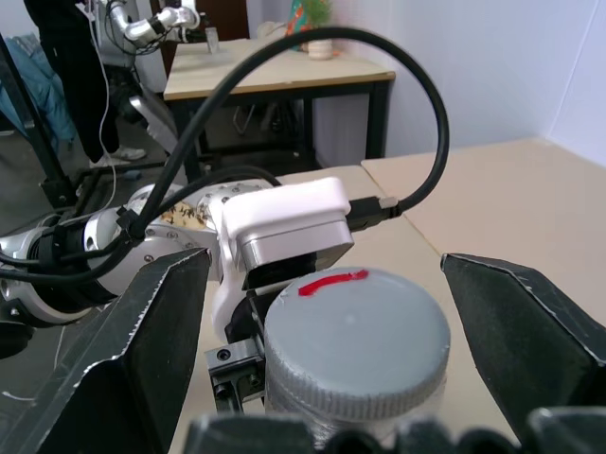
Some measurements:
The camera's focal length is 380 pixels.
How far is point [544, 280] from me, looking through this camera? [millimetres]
73 millimetres.

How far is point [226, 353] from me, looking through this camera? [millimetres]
145 millimetres.

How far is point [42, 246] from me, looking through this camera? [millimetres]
237 millimetres.

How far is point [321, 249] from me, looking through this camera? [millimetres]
127 millimetres.

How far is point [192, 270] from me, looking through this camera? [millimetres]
89 millimetres.

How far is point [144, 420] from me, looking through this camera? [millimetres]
63 millimetres.

